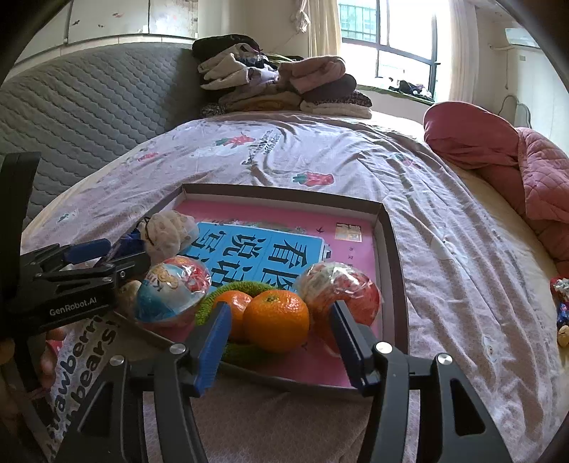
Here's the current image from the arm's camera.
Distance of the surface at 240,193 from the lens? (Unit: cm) Its depth is about 30.5 centimetres.
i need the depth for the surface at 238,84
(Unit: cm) Maybe 94.3 centimetres.
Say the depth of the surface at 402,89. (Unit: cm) That's 192.2 centimetres.
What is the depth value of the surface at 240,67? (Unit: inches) The camera is 35.6 inches from the surface at 240,67.
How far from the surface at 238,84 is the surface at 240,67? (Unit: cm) 12.5 centimetres or so.
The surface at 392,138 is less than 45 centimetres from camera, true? no
